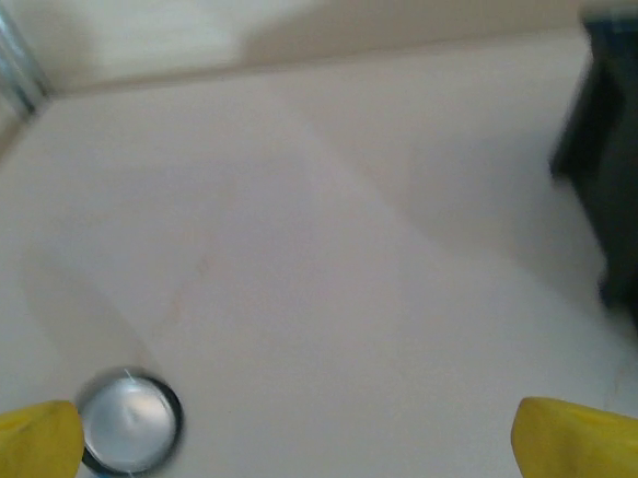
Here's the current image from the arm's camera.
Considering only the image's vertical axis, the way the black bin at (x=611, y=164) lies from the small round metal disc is up.
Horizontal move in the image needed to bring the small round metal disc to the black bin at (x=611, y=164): right.
